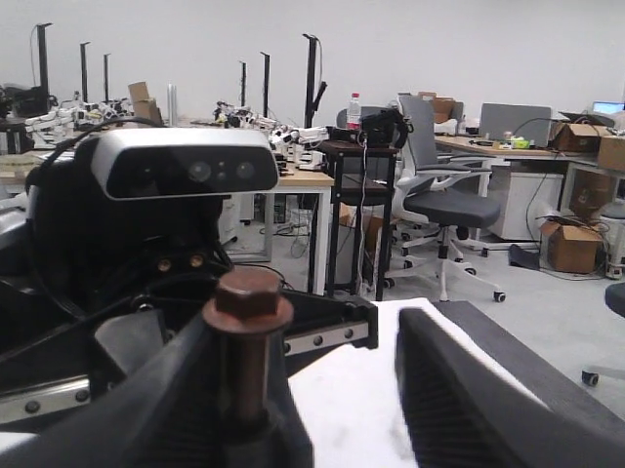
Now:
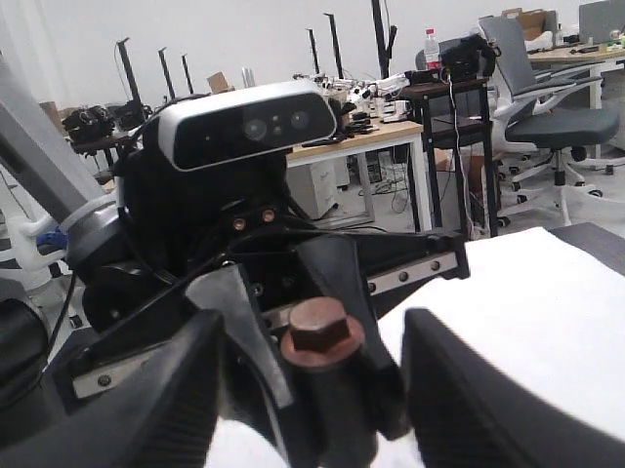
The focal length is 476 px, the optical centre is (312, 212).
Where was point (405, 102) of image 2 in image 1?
[322, 155]
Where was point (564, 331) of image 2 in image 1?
hidden
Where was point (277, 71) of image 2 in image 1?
[202, 94]
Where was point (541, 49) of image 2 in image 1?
[446, 133]
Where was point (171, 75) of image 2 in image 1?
[88, 71]
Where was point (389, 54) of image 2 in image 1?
[315, 106]
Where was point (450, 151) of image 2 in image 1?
[354, 208]
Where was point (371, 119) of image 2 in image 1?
[287, 163]
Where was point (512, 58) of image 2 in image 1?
[421, 136]
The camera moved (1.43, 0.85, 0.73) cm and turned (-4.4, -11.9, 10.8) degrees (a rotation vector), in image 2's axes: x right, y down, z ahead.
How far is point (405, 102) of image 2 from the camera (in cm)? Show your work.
In image 1: (322, 155)
Lens distortion: small
With the camera's turn undone = (322, 155) rotated by (4.4, 11.9, -10.8) degrees = (408, 105)
Shift in x = 408 - 405 = 3 px, too small to triangulate
Depth by eye: about 208.0 cm
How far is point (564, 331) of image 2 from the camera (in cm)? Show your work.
In image 1: hidden, so can't triangulate
Depth by eye: about 50.4 cm
